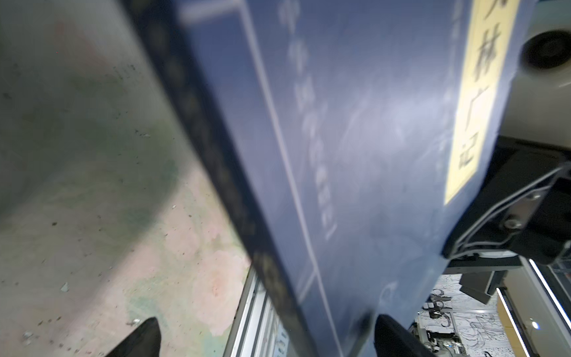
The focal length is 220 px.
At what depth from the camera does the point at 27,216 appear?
0.138m

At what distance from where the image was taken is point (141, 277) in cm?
19.1

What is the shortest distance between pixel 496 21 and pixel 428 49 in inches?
1.45

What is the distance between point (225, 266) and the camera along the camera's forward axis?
0.288 metres

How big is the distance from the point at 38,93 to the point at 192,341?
0.828ft

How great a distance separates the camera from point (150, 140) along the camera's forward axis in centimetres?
24.0

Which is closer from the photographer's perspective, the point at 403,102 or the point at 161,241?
the point at 403,102

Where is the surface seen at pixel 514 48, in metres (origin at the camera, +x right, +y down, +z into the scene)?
(0.085, -0.045, 0.095)

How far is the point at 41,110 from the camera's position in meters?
0.163

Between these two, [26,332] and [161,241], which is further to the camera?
[161,241]

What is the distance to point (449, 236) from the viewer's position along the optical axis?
0.126 metres

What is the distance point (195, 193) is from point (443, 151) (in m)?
0.258

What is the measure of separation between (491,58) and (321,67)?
79 mm

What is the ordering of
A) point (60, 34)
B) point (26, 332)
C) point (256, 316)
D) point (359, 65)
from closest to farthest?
point (359, 65) → point (26, 332) → point (60, 34) → point (256, 316)

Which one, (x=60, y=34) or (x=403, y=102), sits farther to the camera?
(x=60, y=34)

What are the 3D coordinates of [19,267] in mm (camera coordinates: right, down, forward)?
(-176, 54, 127)

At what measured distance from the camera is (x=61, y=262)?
146mm

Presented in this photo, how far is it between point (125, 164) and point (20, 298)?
0.121 metres

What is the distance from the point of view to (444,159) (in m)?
0.090

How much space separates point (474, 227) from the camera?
0.129 m

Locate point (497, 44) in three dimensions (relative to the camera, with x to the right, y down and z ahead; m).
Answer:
(0.070, -0.041, 0.085)

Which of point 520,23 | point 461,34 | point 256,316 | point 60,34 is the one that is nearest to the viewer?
point 461,34

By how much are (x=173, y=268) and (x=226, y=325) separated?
104 mm
